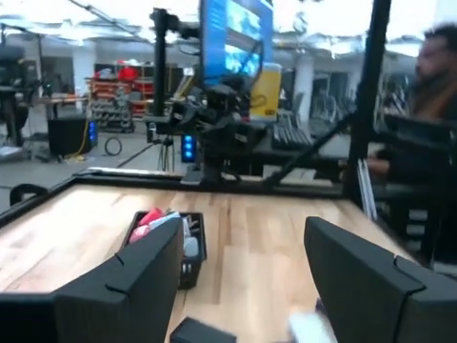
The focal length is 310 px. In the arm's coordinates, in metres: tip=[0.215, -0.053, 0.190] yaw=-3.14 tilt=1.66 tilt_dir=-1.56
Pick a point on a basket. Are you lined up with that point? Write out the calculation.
Basket: at (191, 262)
Where the gripper would land if lowered vertically: below the image
Offset right in the image ≈ -0.033 m
Offset up in the image ≈ 0.243 m
Image right, in the arm's axes = (cos(yaw), sin(yaw)) = (cos(-3.14), sin(-3.14)) = (-1.000, -0.002)
Image up, in the arm's axes = (-sin(yaw), cos(yaw)) = (0.002, -1.000)
Move = offset right * image right + offset up * image up = -0.033 * (-1.000, -0.002) + 0.243 * (0.002, -1.000) = (0.033, -0.243) m
Goal = tip + move = (0.215, -0.053) + (0.033, -0.243) = (0.248, -0.296) m
Distance to move = sqrt(0.033^2 + (-0.243)^2) = 0.245 m
Lined up (within 0.02 m)? 0.245 >= 0.02, so no
